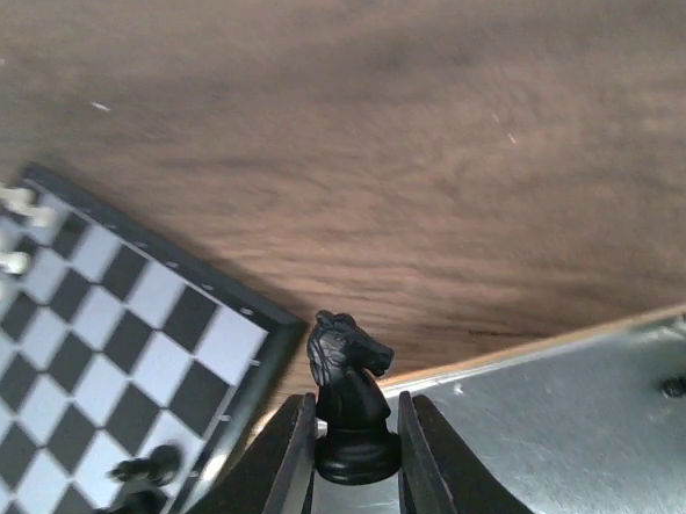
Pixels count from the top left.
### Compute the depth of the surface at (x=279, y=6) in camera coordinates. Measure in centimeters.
33.2

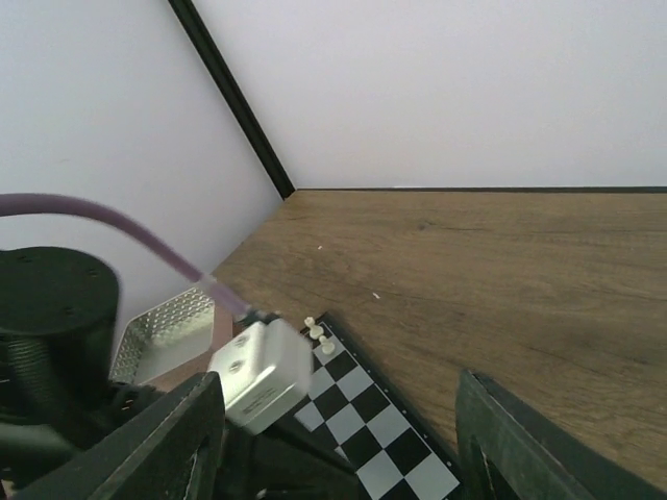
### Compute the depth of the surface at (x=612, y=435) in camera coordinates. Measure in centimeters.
31.4

